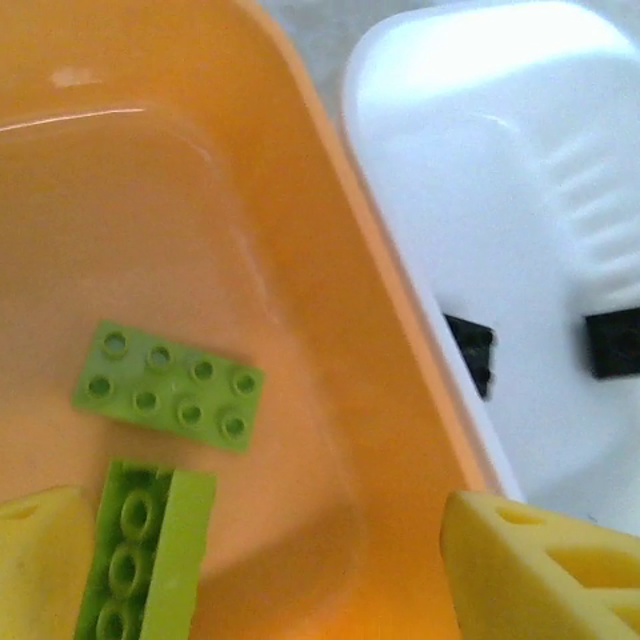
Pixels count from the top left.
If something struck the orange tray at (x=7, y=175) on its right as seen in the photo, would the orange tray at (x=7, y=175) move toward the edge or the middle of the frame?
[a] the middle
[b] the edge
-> b
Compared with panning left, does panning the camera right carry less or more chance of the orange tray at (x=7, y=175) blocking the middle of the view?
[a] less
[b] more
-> a
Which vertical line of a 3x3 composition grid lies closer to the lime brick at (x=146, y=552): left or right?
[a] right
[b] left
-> b
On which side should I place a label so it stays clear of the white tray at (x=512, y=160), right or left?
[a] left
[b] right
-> a
